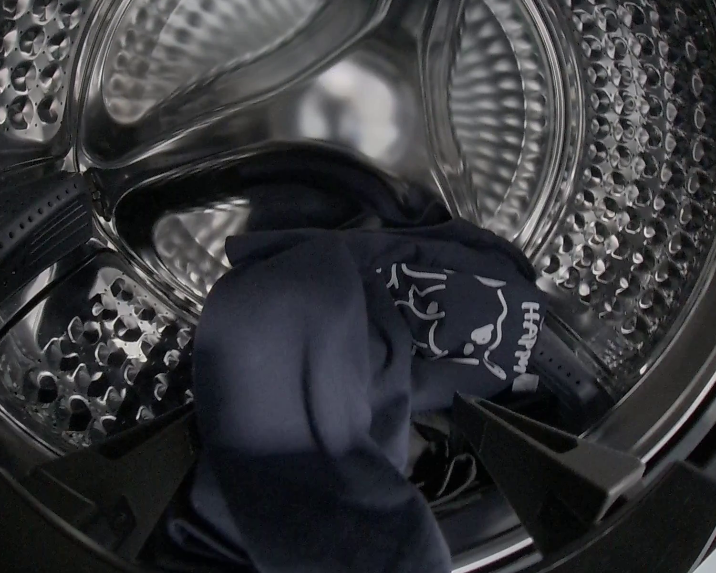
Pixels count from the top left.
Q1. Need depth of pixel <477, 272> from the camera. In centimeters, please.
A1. 15.5 cm

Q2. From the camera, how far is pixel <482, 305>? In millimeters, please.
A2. 145 mm

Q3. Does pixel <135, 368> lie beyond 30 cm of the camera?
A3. no

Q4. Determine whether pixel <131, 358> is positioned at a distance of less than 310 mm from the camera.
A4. yes

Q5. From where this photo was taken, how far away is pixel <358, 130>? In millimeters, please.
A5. 154 mm

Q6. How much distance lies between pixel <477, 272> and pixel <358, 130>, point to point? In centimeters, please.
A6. 12.5 cm

